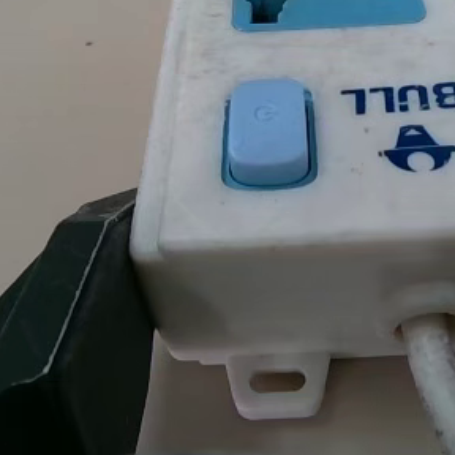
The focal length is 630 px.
the blue switch seen at column 266, row 150 range from camera:
0.081 m
the blue switch seen at column 266, row 150 width, estimated:
0.011 m
depth reading for the long white plastic power strip:
0.077 m
